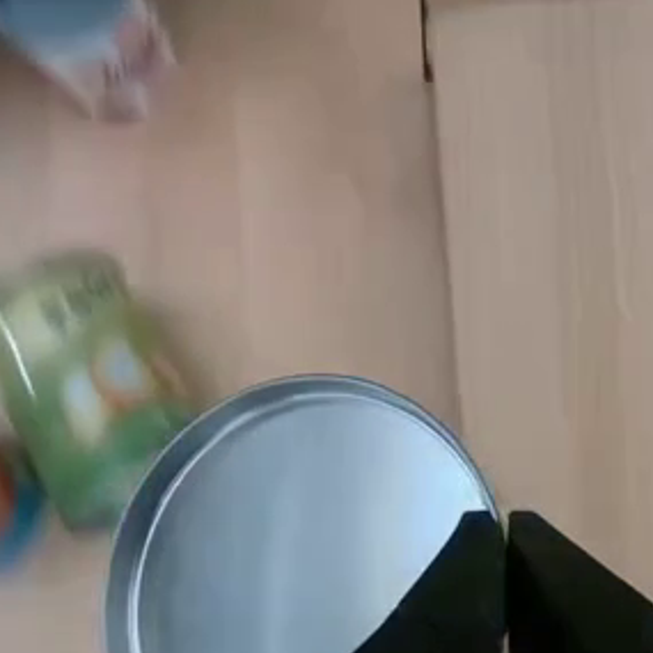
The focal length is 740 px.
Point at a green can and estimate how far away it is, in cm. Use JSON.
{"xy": [58, 324], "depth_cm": 28.1}
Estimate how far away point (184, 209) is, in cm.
35.7
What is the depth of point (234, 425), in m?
0.129
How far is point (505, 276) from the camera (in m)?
0.301
